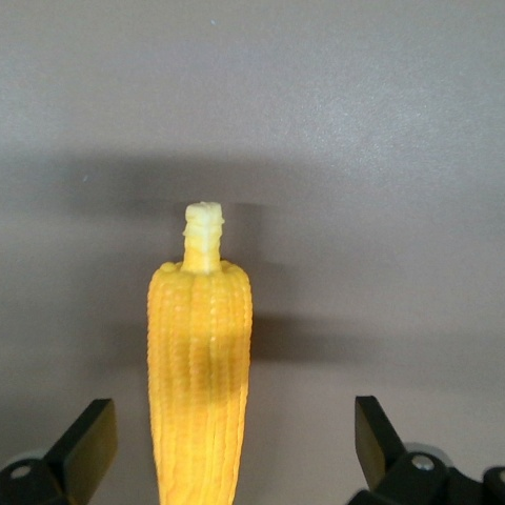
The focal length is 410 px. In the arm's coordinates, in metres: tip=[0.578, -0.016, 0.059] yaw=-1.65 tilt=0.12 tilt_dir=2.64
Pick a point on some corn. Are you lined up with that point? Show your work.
Corn: at (201, 380)
Spot straight below the gripper: (243, 365)
Error right in the picture ≈ -0.018 m
Error up in the picture ≈ -0.002 m
Picture right, in the arm's axes = (cos(yaw), sin(yaw)) = (cos(-1.65), sin(-1.65)) = (-0.079, -0.997)
Picture up, in the arm's axes = (-sin(yaw), cos(yaw)) = (0.997, -0.079)
Move = error right · picture right + error up · picture up = -0.018 · (-0.079, -0.997) + (-0.002) · (0.997, -0.079) = (-0.001, 0.018) m
New position = tip + move = (0.578, -0.016) + (-0.001, 0.018) = (0.577, 0.002) m
Distance to move = √((-0.001)² + 0.018²) = 0.018 m
Lined up (within 0.02 m)? 0.018 < 0.02, so yes
